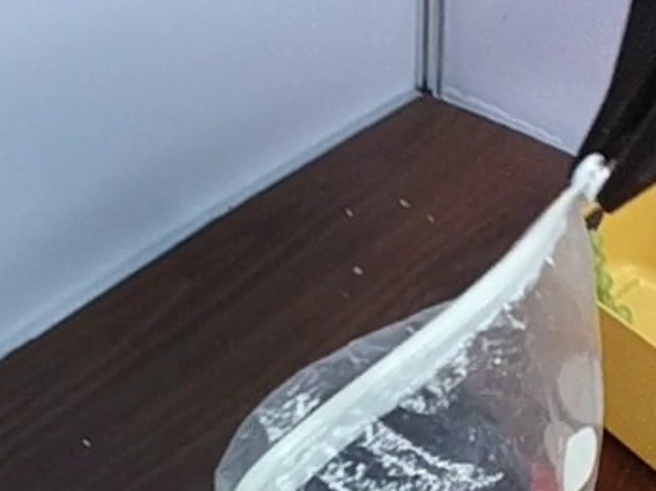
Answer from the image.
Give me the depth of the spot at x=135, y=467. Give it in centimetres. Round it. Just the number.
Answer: 43
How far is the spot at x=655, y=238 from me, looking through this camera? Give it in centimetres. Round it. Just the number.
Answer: 54
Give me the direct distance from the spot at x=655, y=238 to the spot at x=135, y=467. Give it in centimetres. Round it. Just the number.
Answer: 49
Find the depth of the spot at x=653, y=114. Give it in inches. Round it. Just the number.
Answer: 8
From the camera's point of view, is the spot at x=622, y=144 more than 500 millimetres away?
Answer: No
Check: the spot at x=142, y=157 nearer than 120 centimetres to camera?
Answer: Yes
